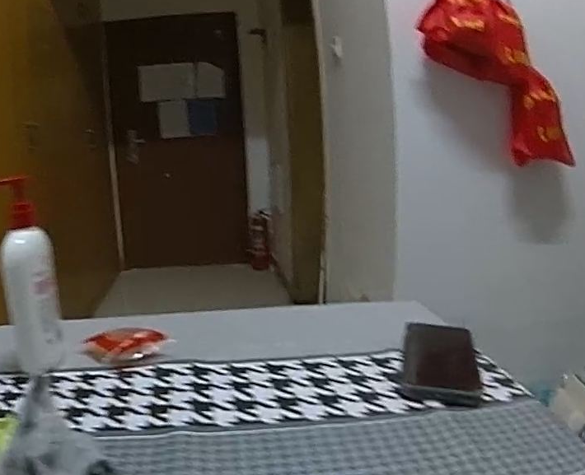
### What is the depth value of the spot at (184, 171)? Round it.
Roughly 3.9 m

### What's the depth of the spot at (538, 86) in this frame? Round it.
Roughly 1.4 m

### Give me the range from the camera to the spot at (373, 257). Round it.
Roughly 1.7 m

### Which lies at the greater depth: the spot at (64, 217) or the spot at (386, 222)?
The spot at (64, 217)

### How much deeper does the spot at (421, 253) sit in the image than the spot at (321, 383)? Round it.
Roughly 1.0 m

